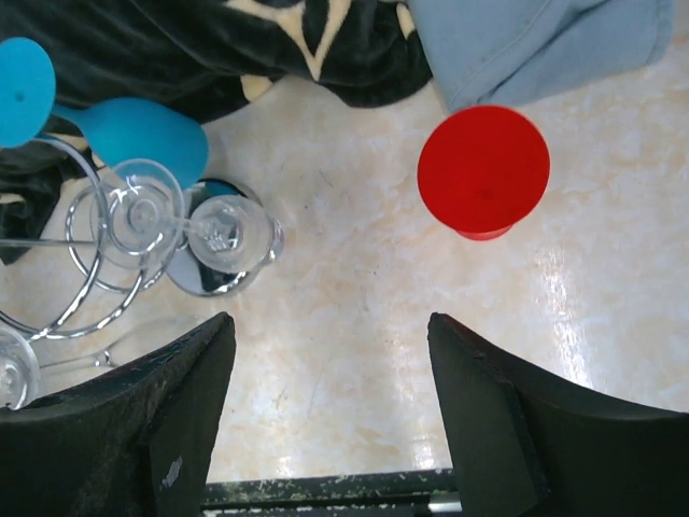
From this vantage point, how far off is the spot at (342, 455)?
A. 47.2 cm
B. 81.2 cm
A
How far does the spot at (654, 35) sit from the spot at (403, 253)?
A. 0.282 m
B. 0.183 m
A
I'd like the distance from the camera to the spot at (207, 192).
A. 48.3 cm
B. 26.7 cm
A
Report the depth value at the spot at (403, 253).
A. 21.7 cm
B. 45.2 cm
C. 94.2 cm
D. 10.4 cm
B
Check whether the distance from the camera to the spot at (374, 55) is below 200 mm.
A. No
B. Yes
A
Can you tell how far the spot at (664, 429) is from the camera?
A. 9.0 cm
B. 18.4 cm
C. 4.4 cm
C
